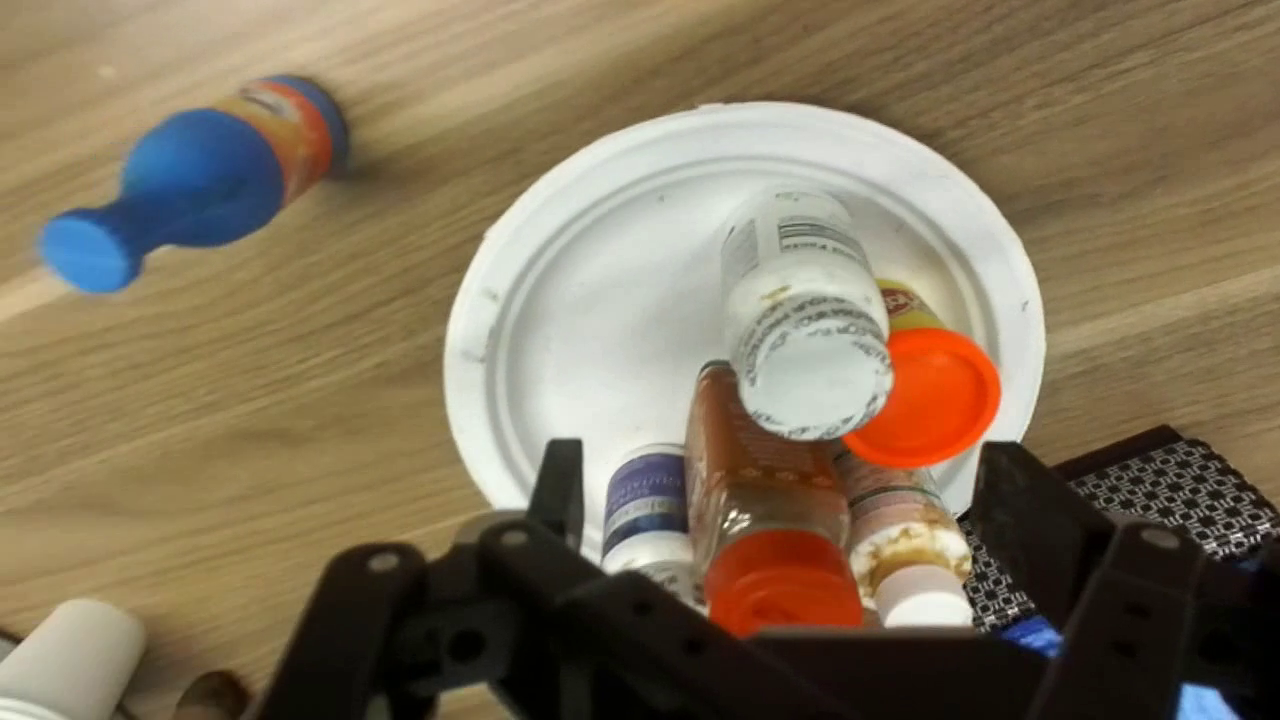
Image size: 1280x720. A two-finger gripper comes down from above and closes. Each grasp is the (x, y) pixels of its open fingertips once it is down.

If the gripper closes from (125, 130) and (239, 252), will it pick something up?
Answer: Yes

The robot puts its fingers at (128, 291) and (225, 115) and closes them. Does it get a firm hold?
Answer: Yes

